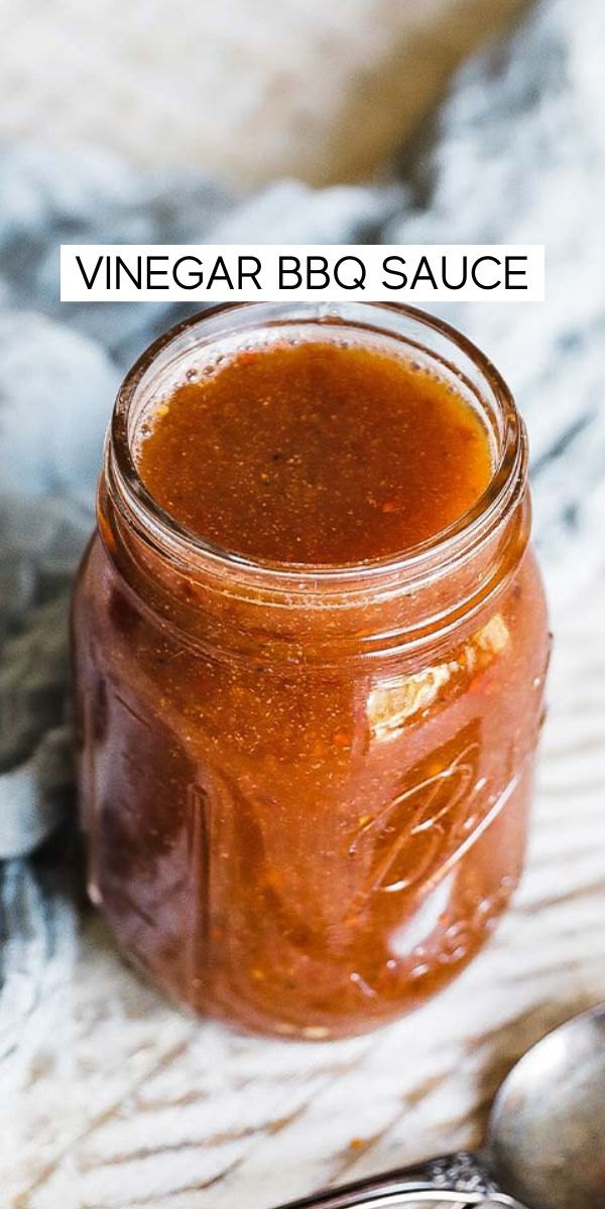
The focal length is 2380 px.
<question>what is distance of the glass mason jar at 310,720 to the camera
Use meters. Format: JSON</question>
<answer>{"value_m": 0.403}</answer>
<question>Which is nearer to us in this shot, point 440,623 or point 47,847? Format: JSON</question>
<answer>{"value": "point 440,623"}</answer>
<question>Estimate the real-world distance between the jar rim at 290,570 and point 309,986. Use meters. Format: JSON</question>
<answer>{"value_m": 0.101}</answer>
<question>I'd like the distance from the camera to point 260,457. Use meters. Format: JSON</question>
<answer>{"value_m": 0.416}</answer>
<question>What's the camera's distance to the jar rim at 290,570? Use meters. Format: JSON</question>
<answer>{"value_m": 0.386}</answer>
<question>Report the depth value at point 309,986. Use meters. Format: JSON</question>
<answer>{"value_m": 0.451}</answer>
